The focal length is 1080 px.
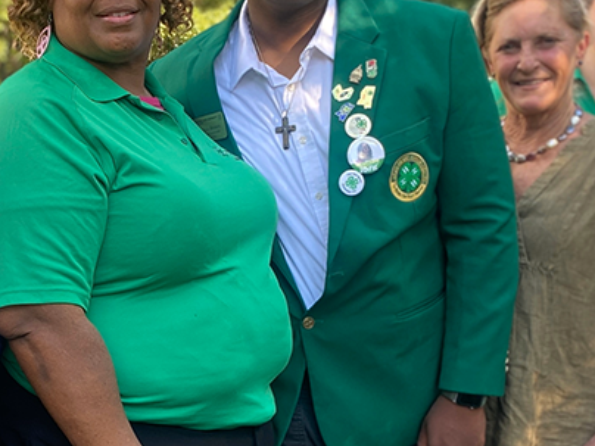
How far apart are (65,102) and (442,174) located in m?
1.12

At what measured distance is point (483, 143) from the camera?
2837mm

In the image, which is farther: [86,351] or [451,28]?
[451,28]

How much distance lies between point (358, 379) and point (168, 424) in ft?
2.37

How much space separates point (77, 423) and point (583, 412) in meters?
1.68

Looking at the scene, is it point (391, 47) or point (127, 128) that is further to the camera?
point (391, 47)

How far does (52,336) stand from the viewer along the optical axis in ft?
6.57

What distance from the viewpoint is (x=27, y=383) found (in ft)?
7.14

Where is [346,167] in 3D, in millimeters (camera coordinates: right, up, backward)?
(122, 141, -2741)

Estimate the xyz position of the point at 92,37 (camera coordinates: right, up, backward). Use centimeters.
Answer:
(-43, 39, -224)

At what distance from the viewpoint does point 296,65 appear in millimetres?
2865

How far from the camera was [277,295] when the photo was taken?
2371mm

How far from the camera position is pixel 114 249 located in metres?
2.10

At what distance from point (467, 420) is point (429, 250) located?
45 cm

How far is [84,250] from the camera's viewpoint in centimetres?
204

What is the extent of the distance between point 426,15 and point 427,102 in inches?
9.3

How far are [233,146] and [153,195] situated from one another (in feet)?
2.19

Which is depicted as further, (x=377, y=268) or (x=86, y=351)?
(x=377, y=268)

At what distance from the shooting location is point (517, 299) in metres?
3.15

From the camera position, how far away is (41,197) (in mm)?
2005

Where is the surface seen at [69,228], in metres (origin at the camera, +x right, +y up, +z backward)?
(-0.43, -0.01, -2.02)
